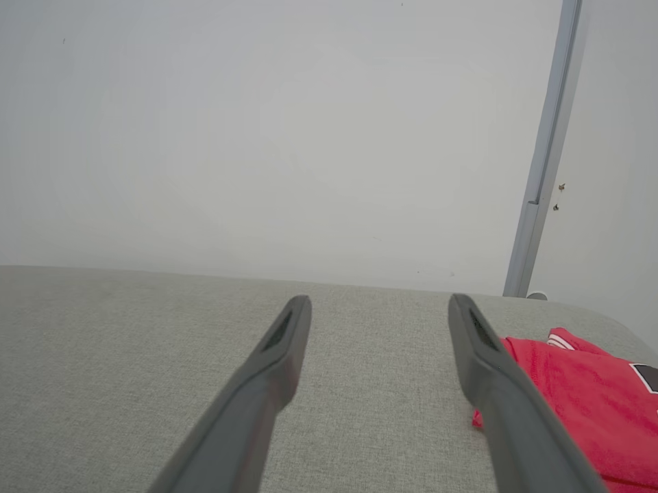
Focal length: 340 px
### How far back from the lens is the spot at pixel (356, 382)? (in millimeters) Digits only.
296

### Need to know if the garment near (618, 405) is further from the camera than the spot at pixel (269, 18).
No.

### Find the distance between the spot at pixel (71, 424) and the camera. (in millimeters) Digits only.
274

